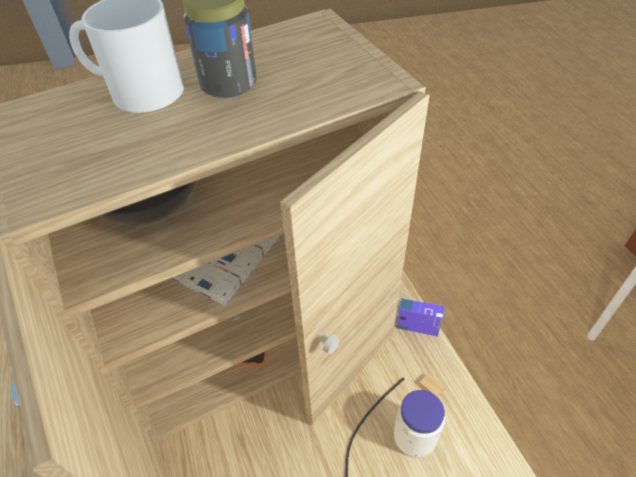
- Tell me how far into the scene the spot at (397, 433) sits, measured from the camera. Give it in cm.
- About 87.3 centimeters from the camera.
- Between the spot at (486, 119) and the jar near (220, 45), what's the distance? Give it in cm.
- 246.2 centimeters or so.
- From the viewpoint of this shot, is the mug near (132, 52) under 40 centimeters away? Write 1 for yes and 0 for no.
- 0
